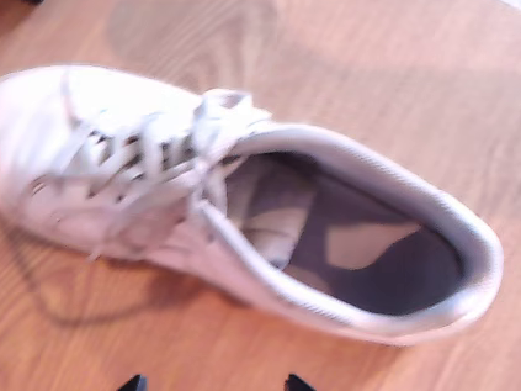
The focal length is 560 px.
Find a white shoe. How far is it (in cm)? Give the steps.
Location: (117, 164)
Edges: (207, 281), (263, 111)
Size in pixels = √((263 - 207)² + (281 - 111)²) = 179 px
Real size ≈ 8.0 cm
Distance from the camera = focal length · real size / size in pixels = 560 · 8.0 / 179 = 25.0 cm
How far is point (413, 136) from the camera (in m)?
0.32
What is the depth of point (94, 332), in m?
0.32
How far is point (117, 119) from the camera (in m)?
0.26
